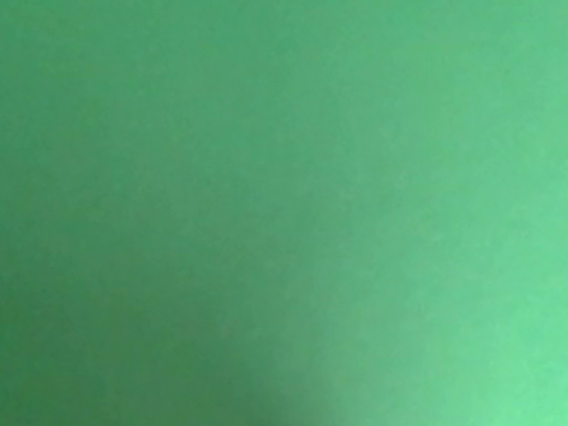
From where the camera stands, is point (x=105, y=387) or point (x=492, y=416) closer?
point (x=105, y=387)
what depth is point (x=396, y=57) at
86 millimetres
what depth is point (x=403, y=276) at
91 millimetres
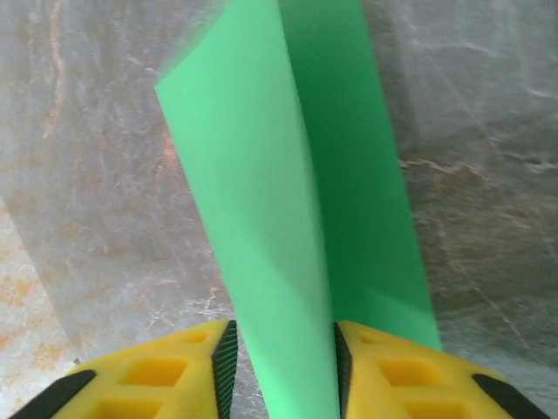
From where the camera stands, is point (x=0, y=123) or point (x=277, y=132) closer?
point (x=277, y=132)
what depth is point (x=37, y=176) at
331 millimetres
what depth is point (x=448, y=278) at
88 millimetres
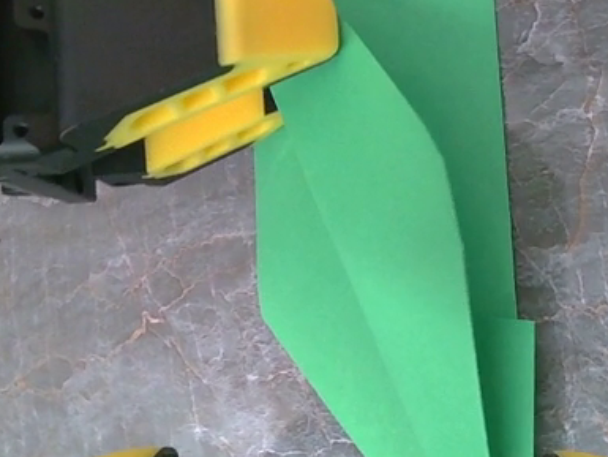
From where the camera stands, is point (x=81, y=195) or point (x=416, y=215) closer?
point (x=416, y=215)
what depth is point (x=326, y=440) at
198 millimetres
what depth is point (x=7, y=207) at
356 millimetres
